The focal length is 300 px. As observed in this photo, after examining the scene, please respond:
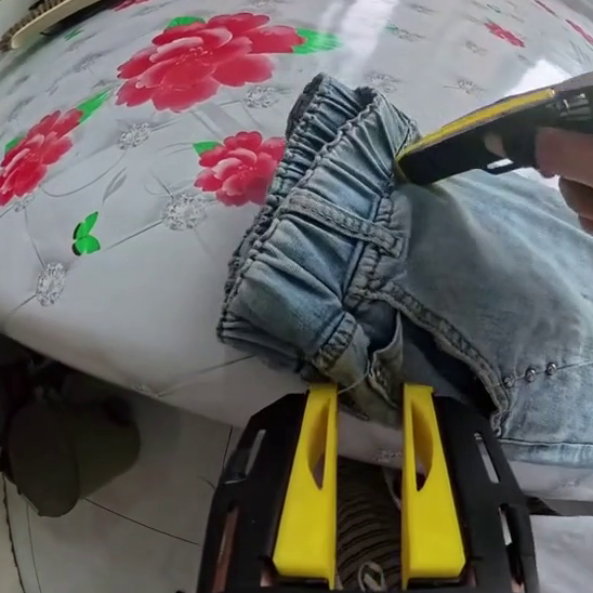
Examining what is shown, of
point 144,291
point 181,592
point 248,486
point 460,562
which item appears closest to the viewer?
point 460,562

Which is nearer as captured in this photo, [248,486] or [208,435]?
[248,486]

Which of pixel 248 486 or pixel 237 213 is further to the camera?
pixel 237 213

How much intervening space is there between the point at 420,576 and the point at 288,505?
0.04 metres

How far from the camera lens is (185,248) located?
0.663ft

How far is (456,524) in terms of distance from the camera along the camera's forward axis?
50 mm

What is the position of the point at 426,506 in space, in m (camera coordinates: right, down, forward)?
(0.030, 0.051, 0.057)

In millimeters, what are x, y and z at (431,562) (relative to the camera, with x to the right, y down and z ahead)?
(26, 56, 43)

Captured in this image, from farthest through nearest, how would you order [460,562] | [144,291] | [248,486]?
[144,291] → [248,486] → [460,562]

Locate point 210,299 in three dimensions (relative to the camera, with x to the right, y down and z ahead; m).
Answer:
(-0.054, 0.000, 0.192)

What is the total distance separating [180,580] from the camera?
69.9cm

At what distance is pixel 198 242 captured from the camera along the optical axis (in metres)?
0.20

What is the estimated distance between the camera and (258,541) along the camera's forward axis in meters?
0.06

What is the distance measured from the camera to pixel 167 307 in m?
0.19

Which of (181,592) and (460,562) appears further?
(181,592)

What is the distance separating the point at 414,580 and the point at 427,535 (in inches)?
0.45

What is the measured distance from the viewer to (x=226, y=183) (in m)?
0.22

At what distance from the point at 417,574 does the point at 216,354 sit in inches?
6.37

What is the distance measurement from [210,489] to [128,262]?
91.0cm

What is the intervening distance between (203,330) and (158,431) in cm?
93.0

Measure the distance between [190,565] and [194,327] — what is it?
1.03 meters

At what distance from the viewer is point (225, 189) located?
0.714 feet

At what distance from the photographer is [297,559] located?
0.05 m
